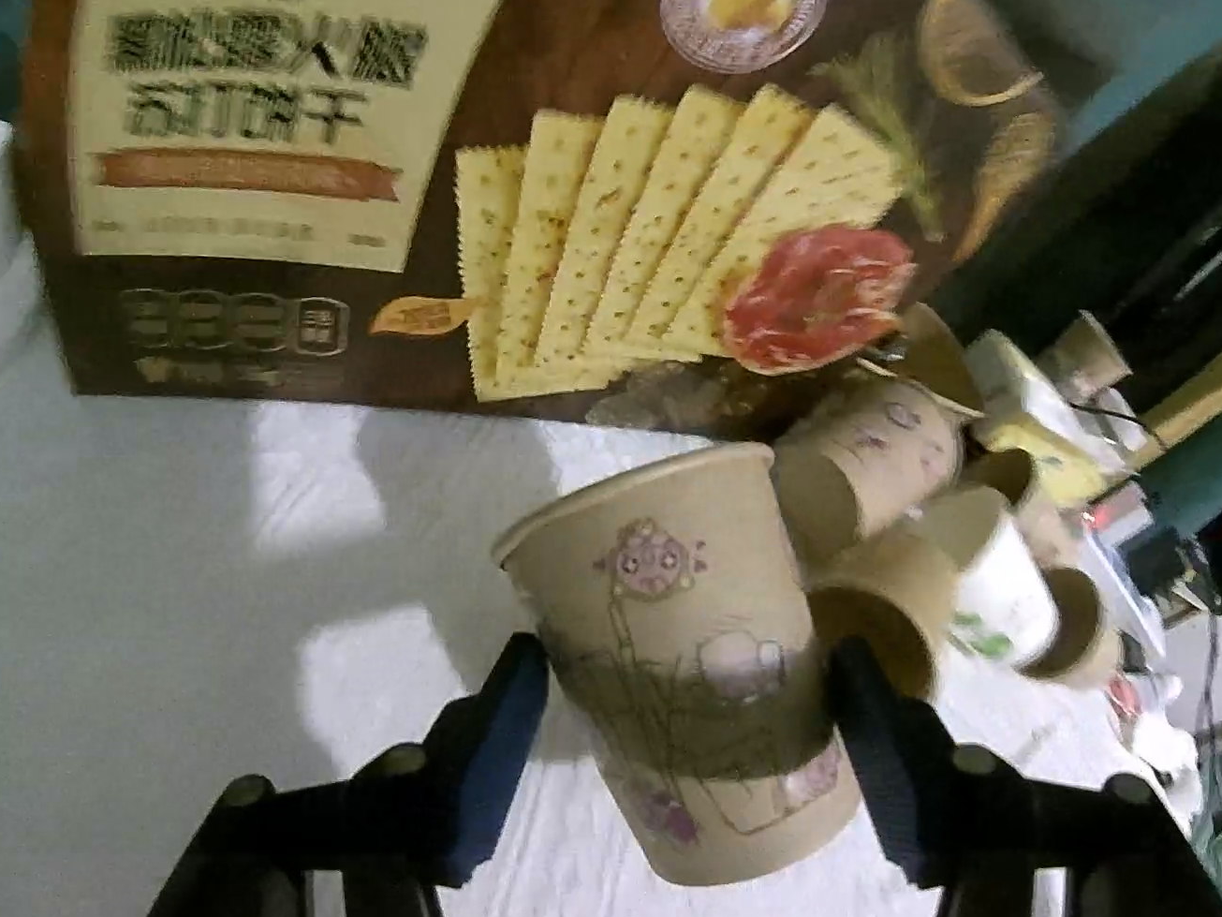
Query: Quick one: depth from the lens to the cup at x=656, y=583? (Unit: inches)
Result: 3.9
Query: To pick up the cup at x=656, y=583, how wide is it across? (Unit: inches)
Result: 1.9
